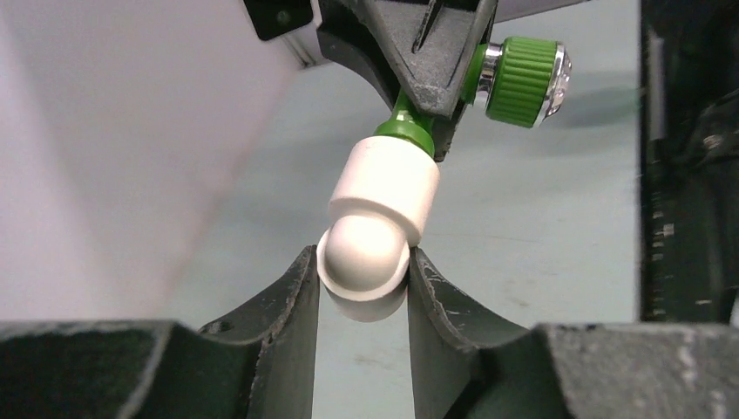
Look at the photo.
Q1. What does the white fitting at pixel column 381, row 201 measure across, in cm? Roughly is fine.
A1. ~3 cm.

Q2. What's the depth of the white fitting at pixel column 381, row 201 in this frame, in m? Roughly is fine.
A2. ~0.13 m.

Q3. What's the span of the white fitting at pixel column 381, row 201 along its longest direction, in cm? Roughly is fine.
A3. ~7 cm.

